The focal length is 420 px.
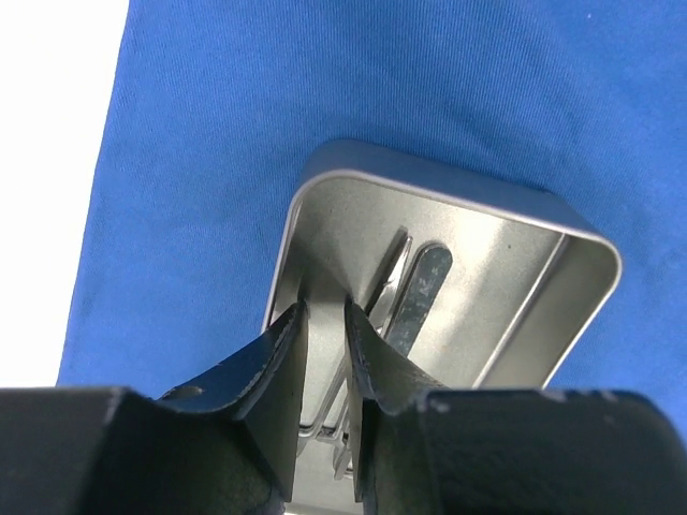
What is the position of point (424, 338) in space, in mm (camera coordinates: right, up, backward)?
(31, -28, -156)

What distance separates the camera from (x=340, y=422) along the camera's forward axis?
0.182 metres

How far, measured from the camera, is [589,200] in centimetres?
12.8

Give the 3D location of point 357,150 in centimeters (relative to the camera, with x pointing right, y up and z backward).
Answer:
(0.4, 2.9, -11.1)

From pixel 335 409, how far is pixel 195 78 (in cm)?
13.4

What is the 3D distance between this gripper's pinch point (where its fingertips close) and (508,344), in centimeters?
6.8

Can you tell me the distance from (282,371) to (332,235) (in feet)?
0.183

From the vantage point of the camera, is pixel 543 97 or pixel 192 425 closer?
pixel 192 425

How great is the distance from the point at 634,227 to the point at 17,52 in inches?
7.35

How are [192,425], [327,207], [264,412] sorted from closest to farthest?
[192,425]
[264,412]
[327,207]

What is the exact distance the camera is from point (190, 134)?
121mm

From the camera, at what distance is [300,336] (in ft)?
0.403

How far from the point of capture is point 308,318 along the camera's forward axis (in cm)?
14.9

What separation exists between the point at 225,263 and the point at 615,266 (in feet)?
0.377

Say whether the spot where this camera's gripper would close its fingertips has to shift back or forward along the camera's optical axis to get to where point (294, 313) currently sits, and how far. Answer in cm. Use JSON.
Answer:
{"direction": "back", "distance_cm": 2.2}

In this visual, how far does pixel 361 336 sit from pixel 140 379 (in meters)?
0.113

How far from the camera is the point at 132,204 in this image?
0.132 m

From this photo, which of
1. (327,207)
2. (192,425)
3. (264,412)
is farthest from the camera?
(327,207)

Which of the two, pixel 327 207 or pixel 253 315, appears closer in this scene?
pixel 327 207

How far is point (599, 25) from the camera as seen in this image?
105 millimetres

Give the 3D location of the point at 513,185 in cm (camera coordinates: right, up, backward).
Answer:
(5.1, 2.3, -12.3)

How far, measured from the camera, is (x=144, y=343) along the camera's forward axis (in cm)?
16.2

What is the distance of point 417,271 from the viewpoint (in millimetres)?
141

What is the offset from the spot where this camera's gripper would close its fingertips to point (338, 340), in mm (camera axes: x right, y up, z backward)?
(4, -12, -9)

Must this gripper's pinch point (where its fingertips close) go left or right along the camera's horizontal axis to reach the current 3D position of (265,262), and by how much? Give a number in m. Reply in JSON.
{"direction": "left", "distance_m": 0.020}

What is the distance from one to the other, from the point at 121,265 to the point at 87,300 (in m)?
0.023

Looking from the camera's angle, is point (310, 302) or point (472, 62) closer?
point (472, 62)
